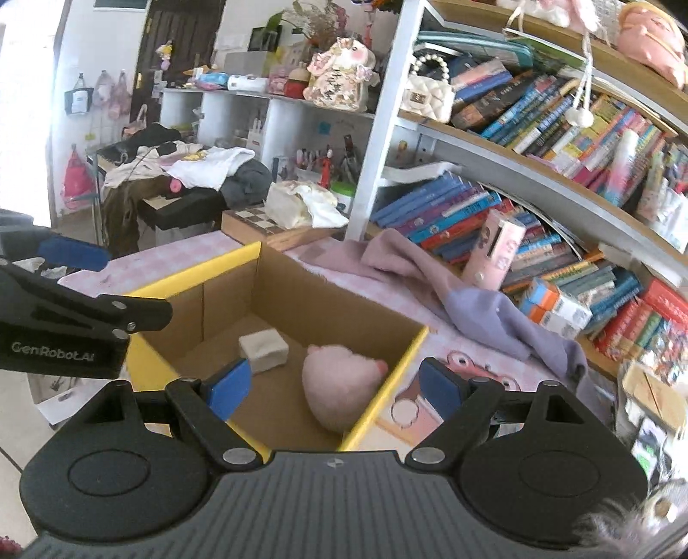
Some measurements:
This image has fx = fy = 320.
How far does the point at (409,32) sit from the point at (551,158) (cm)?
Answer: 37.8 centimeters
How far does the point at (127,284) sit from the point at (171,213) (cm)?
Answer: 29.1 centimeters
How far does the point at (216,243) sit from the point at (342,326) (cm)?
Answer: 36.9 centimeters
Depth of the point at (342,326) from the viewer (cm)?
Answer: 37.1 centimeters
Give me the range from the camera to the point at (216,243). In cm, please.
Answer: 61.1 centimeters
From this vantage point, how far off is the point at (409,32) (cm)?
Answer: 48.2 centimeters
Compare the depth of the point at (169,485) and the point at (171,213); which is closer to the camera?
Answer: the point at (169,485)
